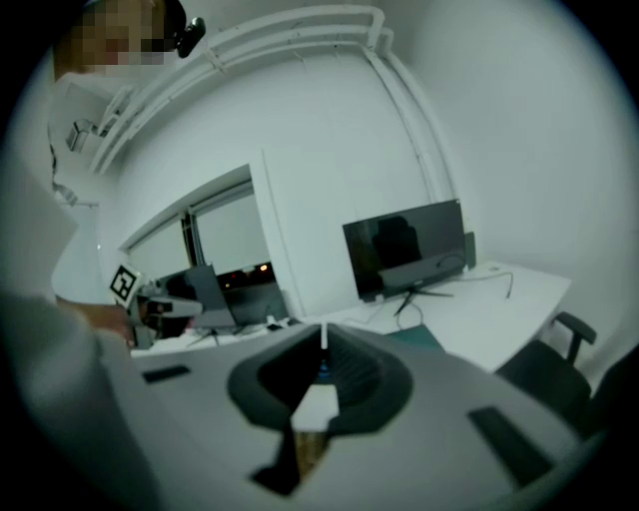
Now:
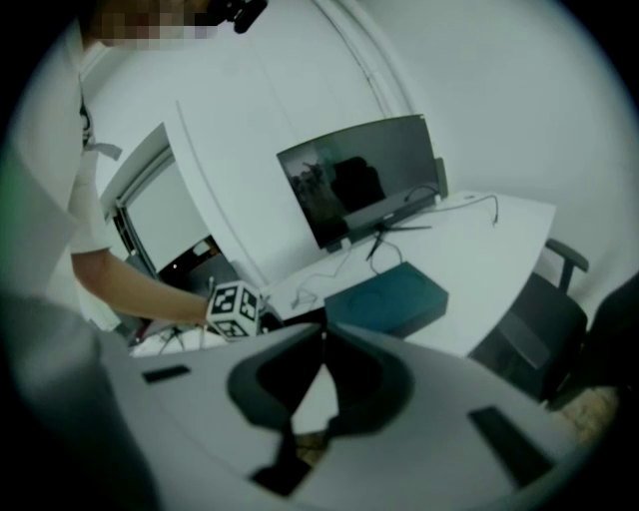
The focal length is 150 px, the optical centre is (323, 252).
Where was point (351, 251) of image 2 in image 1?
[383, 304]
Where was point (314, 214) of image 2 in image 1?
[360, 272]
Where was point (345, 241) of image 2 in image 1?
[380, 296]
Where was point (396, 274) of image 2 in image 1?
[414, 334]
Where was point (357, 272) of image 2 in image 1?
[385, 325]
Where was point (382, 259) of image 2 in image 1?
[407, 318]
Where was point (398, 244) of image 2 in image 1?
[422, 307]
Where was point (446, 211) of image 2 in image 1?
[470, 281]
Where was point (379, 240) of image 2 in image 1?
[408, 300]
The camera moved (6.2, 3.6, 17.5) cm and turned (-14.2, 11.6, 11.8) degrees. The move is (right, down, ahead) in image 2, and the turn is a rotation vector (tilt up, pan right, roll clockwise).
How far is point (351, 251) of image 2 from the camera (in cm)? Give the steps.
Match in image 1: (383, 304)
Lens distortion: small
Without the rotation = (383, 304) rotated by (14.2, -11.6, -11.8) degrees = (353, 254)
Shift in y = 254 − 251 = 3 px, too small to triangulate
Depth ≈ 67.9 cm
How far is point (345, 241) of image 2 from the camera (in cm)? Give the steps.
Match in image 1: (380, 296)
Lens distortion: small
Without the rotation = (380, 296) rotated by (14.2, -11.6, -11.8) degrees = (350, 248)
Shift in y = 248 − 241 = 7 px, too small to triangulate
Depth ≈ 68.5 cm
